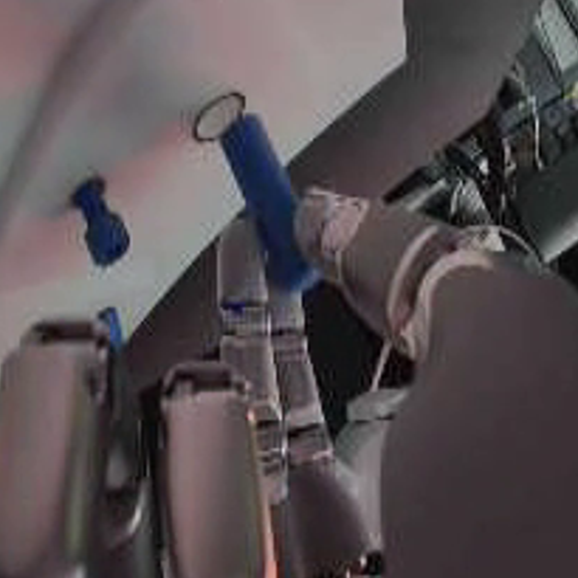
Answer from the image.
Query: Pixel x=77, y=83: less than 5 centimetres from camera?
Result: Nope
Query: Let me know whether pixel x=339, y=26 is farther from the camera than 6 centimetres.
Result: Yep
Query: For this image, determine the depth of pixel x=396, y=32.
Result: 17.5 centimetres
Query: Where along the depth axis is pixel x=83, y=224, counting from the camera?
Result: 13.2 centimetres
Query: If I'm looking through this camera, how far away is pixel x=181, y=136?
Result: 13.7 centimetres
